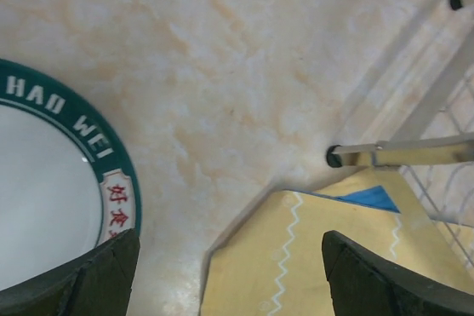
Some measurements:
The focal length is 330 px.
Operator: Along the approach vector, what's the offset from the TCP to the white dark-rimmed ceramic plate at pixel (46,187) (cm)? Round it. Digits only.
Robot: 8
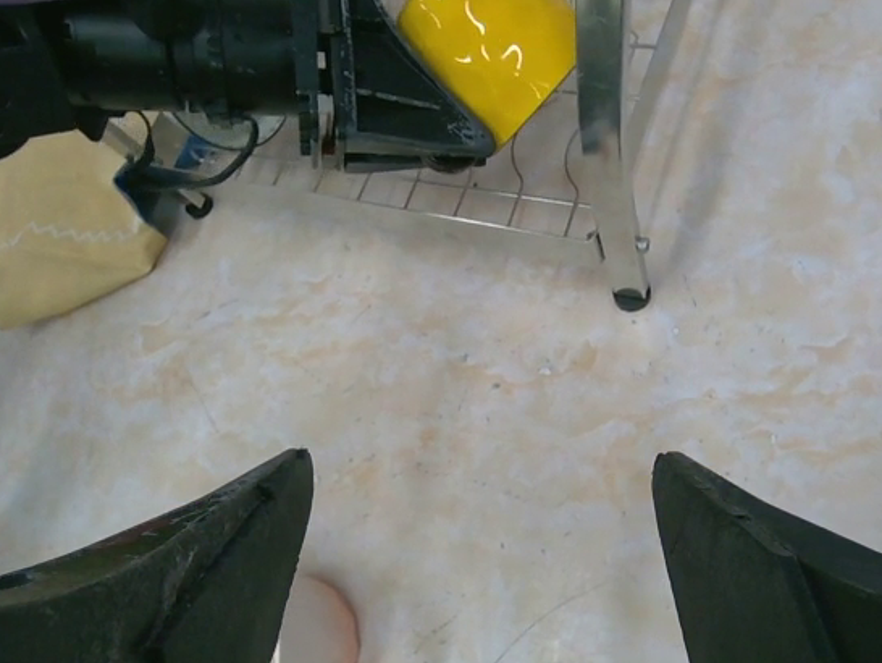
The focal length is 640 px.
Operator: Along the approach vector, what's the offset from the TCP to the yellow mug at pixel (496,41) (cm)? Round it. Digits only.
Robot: 25
